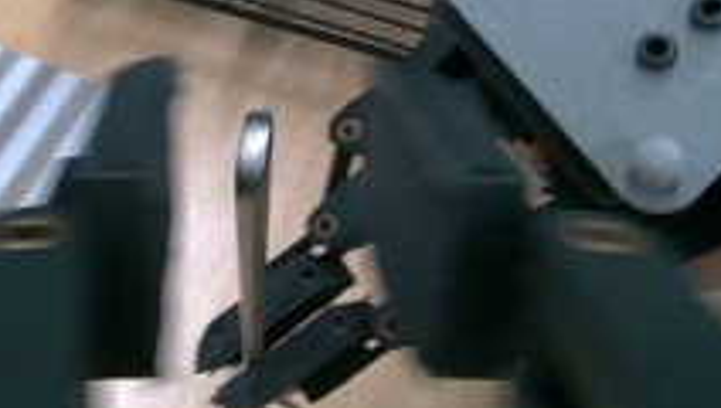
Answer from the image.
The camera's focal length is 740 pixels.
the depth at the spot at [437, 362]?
Around 9.3 centimeters
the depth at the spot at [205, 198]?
Around 31.6 centimeters
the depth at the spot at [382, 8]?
Around 38.7 centimeters
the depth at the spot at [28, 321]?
Around 6.1 centimeters
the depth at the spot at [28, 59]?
Around 33.4 centimeters
